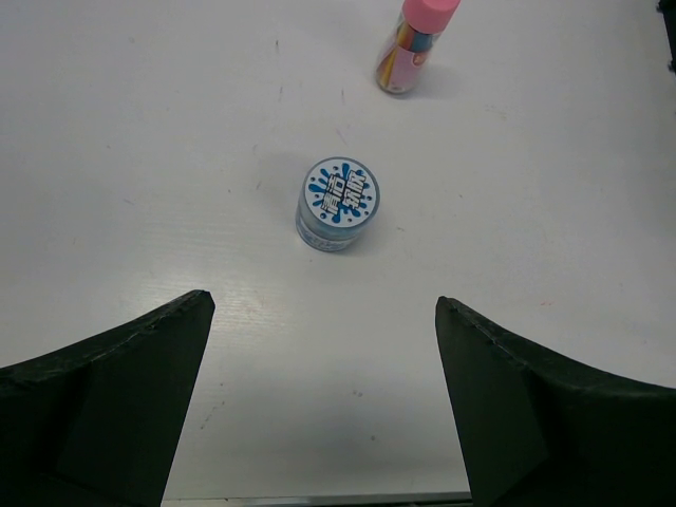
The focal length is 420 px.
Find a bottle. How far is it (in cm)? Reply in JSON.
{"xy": [424, 20], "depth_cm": 33.8}
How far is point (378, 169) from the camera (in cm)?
41.8
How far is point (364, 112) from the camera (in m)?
0.430
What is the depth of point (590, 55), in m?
0.500
